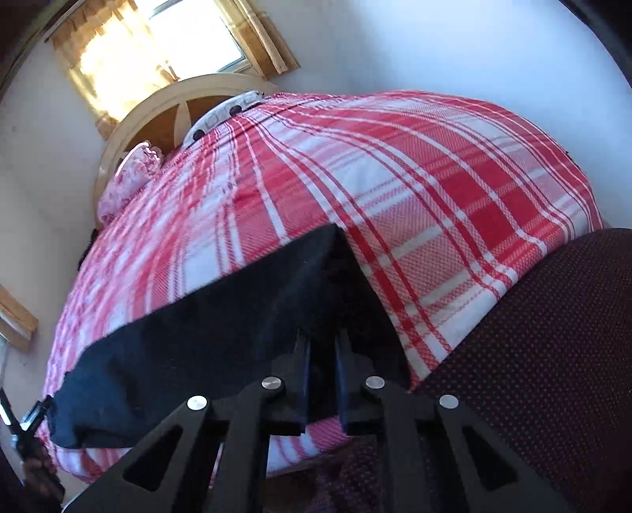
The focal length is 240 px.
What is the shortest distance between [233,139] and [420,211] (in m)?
0.78

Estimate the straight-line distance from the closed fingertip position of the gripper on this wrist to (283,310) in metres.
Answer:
0.03

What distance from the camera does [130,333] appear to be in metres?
0.19

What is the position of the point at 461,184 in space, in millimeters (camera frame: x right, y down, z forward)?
(114, -69, 160)

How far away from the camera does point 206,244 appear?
0.727ft

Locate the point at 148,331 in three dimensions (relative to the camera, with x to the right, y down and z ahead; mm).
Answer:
(-158, 56, 183)

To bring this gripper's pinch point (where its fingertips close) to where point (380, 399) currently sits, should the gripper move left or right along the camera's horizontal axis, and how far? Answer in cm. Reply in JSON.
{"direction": "right", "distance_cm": 1.9}

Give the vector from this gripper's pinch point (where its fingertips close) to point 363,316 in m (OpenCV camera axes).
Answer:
(0.024, -0.012, 0.001)

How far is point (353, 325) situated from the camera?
127mm

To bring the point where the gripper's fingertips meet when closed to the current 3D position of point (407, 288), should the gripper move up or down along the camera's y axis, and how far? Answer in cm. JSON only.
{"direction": "up", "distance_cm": 2.7}

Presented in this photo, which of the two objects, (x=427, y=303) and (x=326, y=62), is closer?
(x=427, y=303)

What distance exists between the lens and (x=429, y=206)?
0.16 meters

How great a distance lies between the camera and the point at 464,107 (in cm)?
23.0

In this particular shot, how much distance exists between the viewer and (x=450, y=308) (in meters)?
0.13

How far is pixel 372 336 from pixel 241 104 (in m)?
1.50

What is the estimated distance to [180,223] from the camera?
1.116 feet

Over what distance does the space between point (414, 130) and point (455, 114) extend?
3.07 inches

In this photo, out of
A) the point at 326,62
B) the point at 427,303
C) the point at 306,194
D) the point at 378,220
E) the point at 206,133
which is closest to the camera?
the point at 427,303

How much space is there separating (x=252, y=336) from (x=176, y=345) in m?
0.07

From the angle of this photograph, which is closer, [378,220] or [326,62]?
[378,220]

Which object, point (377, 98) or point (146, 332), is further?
point (377, 98)

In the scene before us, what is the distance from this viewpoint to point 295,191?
8.28 inches

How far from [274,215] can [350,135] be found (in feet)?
0.48

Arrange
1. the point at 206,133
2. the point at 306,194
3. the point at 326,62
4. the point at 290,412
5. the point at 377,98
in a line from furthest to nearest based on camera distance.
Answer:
the point at 326,62
the point at 206,133
the point at 377,98
the point at 306,194
the point at 290,412

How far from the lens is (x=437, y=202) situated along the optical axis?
0.517 feet

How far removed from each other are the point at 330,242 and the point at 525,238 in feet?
0.49

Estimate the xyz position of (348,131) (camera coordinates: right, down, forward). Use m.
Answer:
(0.039, -0.178, 0.273)
